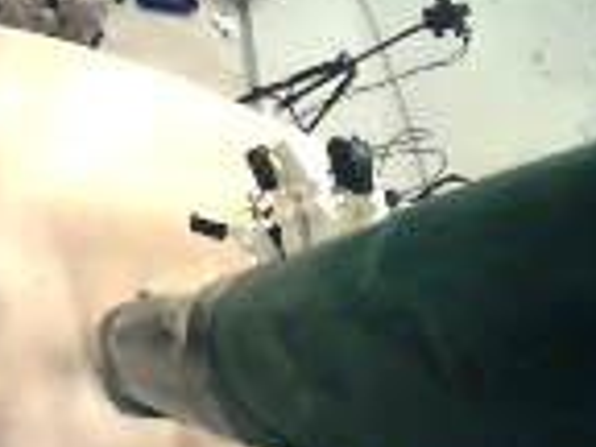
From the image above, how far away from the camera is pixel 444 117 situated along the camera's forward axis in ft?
3.64

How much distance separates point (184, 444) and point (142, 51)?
5.357ft

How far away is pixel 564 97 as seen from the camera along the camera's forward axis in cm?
81.6

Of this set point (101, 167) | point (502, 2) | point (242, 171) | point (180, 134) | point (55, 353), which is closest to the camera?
point (55, 353)

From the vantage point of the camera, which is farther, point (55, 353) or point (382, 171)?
point (382, 171)

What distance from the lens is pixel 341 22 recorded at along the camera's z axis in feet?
4.81

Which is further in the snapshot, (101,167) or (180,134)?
(180,134)

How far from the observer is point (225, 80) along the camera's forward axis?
1744 millimetres

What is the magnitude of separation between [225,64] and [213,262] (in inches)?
66.36

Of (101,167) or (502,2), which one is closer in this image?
(101,167)

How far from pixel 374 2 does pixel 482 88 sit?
747mm

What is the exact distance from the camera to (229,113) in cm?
64.3

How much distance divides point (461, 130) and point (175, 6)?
5.375 feet

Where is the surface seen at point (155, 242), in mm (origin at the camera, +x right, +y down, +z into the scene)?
(-212, 25, 435)

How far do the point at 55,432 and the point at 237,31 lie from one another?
7.468ft

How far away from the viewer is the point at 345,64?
0.91 metres

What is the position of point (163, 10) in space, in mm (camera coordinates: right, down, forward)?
(-753, -1225, 1487)

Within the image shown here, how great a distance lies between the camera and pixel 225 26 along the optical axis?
5.962 feet

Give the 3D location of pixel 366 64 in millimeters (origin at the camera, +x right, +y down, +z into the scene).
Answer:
(310, -743, 1341)

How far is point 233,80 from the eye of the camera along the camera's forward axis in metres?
1.81

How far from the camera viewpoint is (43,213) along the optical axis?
319 mm

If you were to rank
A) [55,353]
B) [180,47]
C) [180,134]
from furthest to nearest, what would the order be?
1. [180,47]
2. [180,134]
3. [55,353]

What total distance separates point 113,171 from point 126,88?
0.519 ft
